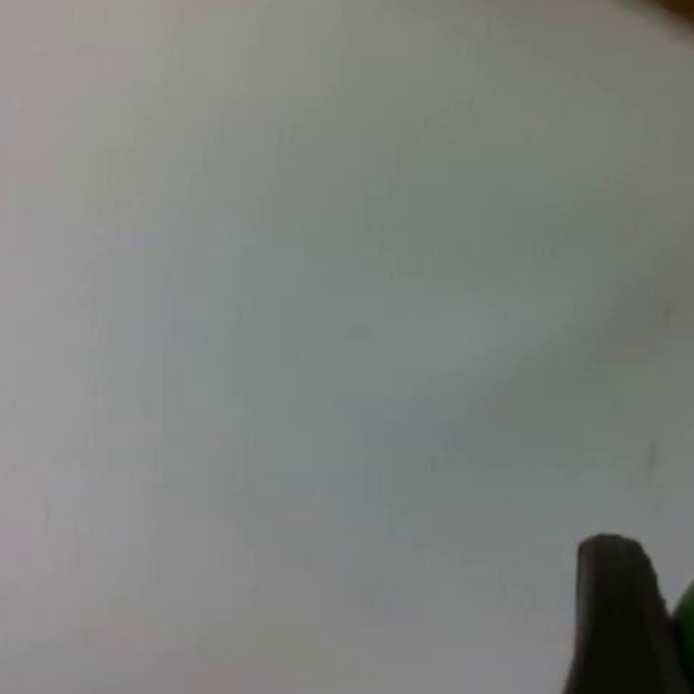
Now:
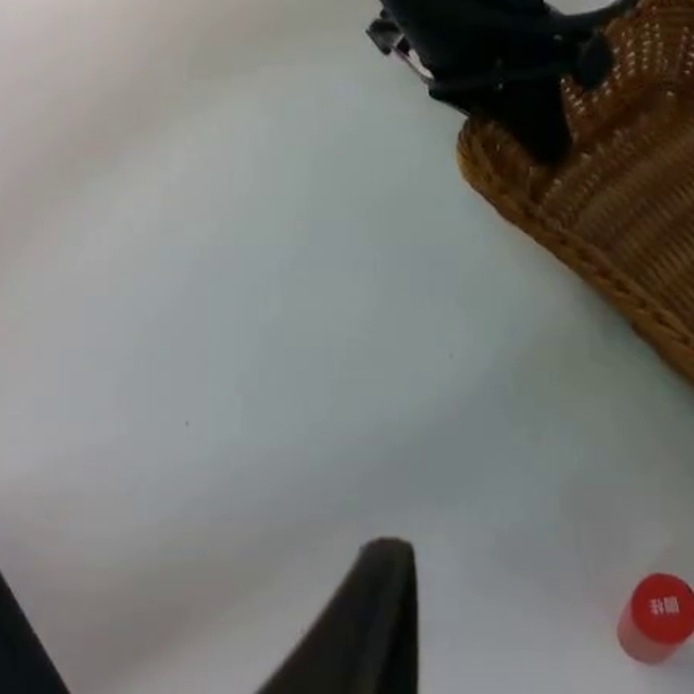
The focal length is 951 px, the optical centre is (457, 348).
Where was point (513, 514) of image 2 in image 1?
out of view
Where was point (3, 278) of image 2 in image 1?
out of view
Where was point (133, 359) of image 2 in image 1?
out of view
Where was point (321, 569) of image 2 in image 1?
out of view
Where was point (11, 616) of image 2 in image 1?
out of view
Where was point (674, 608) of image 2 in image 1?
out of view
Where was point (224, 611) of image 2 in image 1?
out of view
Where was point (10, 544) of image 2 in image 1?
out of view
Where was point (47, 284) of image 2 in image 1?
out of view
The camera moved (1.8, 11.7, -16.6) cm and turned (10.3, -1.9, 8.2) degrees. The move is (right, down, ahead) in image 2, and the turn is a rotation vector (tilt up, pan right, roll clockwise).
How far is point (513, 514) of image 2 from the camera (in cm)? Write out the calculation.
In image 1: out of view, so can't triangulate
Depth ≈ 49.2 cm
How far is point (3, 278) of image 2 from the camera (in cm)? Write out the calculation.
In image 1: out of view, so can't triangulate
Depth ≈ 57.5 cm
